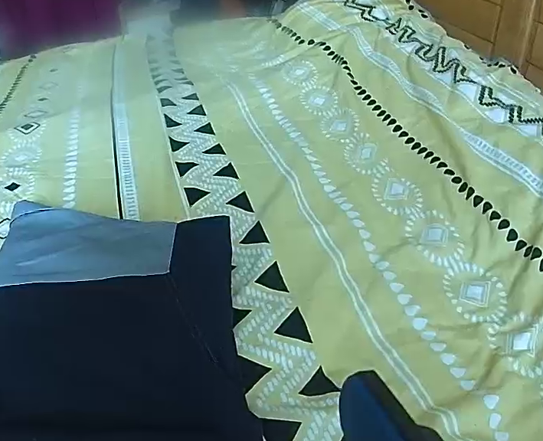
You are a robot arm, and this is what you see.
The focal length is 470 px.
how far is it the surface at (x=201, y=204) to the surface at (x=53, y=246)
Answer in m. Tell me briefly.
Roughly 0.209 m in a straight line.

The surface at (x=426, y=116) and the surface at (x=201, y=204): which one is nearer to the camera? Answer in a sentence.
The closer one is the surface at (x=201, y=204).

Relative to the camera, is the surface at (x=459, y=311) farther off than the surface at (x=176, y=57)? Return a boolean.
false

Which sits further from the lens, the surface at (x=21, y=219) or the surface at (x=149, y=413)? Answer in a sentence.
It's the surface at (x=21, y=219).

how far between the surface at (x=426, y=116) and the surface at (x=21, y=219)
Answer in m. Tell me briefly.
Roughly 0.639 m.

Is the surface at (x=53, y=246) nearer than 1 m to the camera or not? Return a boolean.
true

